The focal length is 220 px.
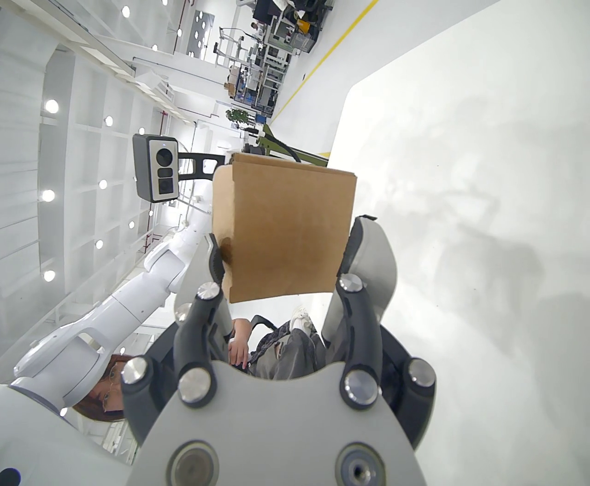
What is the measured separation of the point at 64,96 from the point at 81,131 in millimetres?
591

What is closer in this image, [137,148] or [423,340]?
[137,148]

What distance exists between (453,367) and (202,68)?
5.32 metres

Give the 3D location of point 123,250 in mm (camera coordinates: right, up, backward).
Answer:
(-4130, -525, -5309)

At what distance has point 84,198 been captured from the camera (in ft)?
12.98

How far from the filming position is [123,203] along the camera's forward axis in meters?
5.04

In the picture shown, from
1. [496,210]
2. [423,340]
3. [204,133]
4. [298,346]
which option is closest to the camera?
[496,210]

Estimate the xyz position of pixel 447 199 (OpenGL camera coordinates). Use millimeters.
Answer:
(195, 36, -265)

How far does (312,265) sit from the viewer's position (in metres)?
0.14

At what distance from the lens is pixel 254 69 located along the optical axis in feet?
13.38

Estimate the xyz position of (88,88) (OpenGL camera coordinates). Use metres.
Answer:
(-3.484, 2.429, -3.517)

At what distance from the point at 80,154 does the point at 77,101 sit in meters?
0.89

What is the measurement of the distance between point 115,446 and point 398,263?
6167 millimetres

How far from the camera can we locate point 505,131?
20.9 centimetres

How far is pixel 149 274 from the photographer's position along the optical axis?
1.524 feet

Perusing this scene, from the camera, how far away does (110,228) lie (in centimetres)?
473.5

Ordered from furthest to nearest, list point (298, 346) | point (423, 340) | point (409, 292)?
point (298, 346)
point (409, 292)
point (423, 340)

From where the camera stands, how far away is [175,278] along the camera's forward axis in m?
0.47

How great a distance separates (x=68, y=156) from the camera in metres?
3.48

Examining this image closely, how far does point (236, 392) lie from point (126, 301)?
51.0 centimetres

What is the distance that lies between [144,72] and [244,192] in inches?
212.98

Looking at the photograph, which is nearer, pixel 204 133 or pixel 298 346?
pixel 298 346
